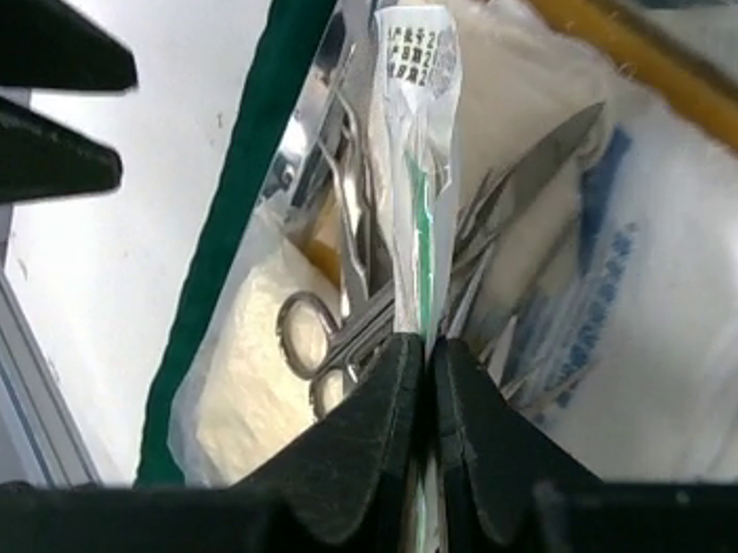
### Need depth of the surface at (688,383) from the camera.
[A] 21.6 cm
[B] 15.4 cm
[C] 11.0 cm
B

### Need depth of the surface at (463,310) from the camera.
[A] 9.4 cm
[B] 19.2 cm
B

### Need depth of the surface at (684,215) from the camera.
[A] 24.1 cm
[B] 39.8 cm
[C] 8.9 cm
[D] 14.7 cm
D

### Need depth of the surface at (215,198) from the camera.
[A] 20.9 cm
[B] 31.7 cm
B

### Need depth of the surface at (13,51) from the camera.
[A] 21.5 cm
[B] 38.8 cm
A

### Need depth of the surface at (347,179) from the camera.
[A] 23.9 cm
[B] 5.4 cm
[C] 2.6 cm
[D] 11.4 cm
A

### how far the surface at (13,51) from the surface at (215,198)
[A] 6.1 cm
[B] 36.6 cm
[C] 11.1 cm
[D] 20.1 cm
C

